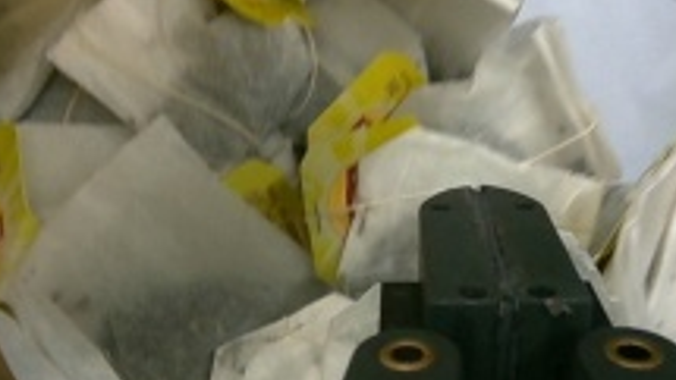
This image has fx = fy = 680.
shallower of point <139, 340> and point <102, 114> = point <139, 340>
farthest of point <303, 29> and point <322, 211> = point <303, 29>
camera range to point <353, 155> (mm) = 126
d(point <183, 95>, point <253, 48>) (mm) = 16
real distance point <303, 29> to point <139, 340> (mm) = 70
